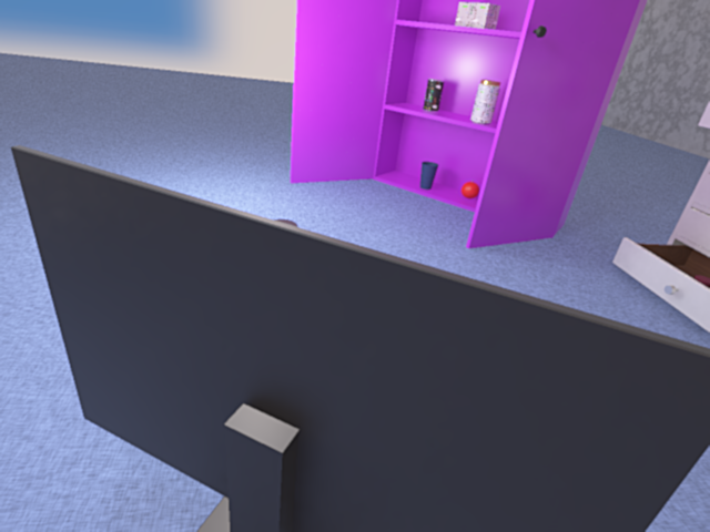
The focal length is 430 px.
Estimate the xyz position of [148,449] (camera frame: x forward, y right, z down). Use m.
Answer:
(0.479, -0.231, 0.205)

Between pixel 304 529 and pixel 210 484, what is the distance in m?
0.115

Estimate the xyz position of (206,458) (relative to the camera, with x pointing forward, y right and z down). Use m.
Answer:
(0.434, -0.150, 0.195)

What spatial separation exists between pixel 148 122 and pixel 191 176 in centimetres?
100.1

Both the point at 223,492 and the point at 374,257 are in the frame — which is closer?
the point at 374,257

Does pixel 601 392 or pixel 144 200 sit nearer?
pixel 601 392

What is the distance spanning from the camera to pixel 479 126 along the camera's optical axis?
158.1 centimetres

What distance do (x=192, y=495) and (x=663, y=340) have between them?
590 mm

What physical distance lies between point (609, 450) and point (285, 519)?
28.3 cm

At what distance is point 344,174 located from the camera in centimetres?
185.5

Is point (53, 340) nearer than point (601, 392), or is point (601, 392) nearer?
point (601, 392)

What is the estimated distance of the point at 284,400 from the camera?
1.138 ft

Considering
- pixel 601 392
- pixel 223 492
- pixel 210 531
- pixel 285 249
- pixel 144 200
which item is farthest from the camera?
pixel 210 531

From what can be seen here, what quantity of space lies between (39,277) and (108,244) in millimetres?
811

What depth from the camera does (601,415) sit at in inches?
9.38

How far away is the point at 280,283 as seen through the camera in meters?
0.297

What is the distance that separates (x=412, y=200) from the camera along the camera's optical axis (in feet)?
5.737

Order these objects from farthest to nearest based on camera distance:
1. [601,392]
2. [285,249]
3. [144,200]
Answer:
1. [144,200]
2. [285,249]
3. [601,392]

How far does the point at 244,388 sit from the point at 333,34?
4.999 ft

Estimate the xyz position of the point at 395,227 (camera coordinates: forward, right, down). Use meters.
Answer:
(1.474, 0.139, -0.132)

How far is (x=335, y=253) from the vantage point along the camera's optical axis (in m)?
0.268

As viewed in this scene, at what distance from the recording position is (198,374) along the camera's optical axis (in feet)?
1.251

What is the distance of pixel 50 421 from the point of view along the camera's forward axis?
0.654 m
